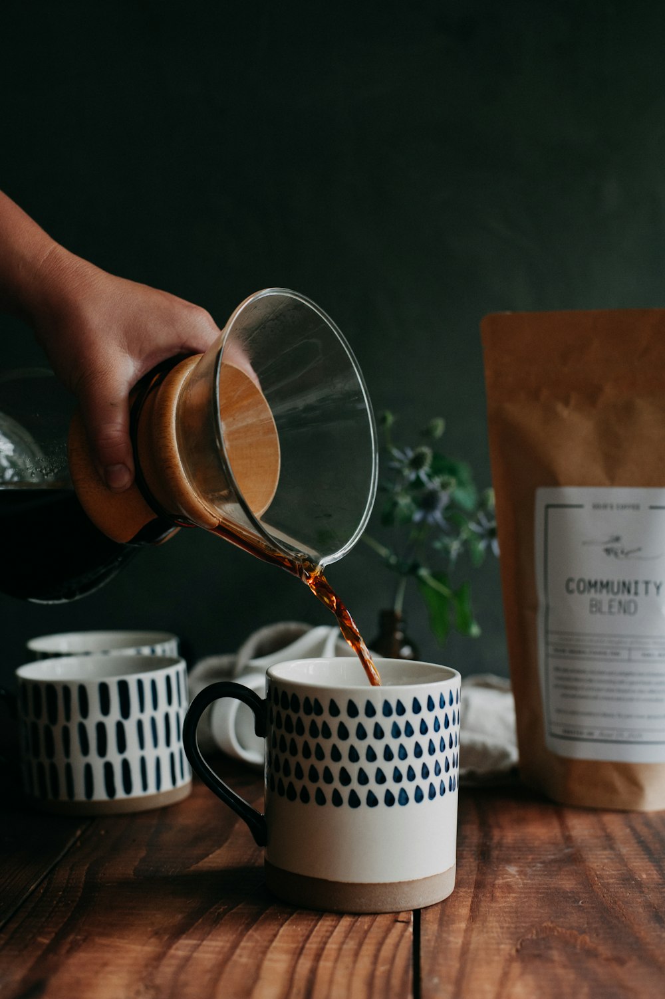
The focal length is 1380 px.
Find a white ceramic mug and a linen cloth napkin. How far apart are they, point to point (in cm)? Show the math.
White ceramic mug: pixel (351, 781), depth ≈ 55.0 cm
Linen cloth napkin: pixel (327, 643), depth ≈ 83.2 cm
Difference in the image plane ≈ 2.8 cm
Depth difference = 83.2 − 55.0 = 28.2 cm
Distance = √(difference in the image plane² + depth difference²) = √(2.8² + 28.2²) = 28.3 cm
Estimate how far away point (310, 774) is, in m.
0.56
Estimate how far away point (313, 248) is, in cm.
97.2
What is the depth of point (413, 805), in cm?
55.3
